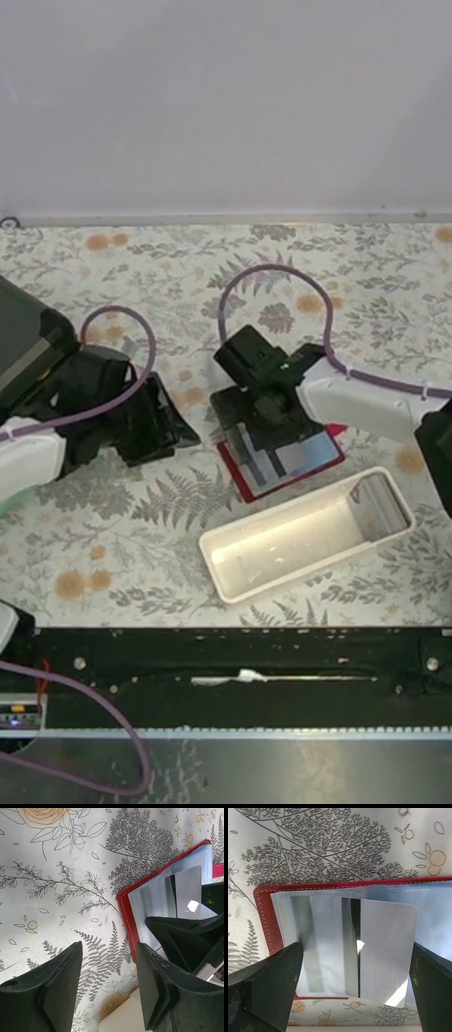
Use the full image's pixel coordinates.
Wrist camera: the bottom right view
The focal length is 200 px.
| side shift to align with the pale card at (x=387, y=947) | right by 2.3 cm |
